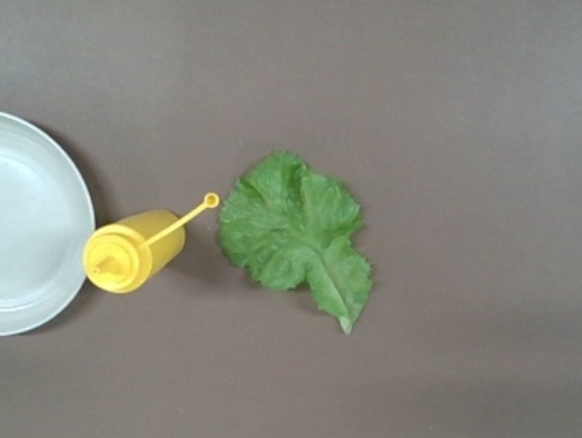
Please report the distance between the lens and the lettuce at 297,237. Use cm. Number only.
Answer:
55.2
Give the depth of pixel 162,260 relative to the camera. Use cm. Number only.
Answer:
47.4
How far is the lettuce at 297,237 to pixel 352,36 in cm? Number only.
Answer:
17.7
Check: pixel 195,403 nearer than 33 cm to camera?
Answer:
nope
How long would a straight line from pixel 162,260 to pixel 274,80 be in cm? Number only.
Answer:
18.7
What's the camera's distance to pixel 274,80 in cm? Number only.
Answer:
54.9
What's the distance to pixel 352,36 from the camera position in cm? Number only.
Answer:
54.5
depth of pixel 94,18
Use cm. Number only.
Answer:
54.4
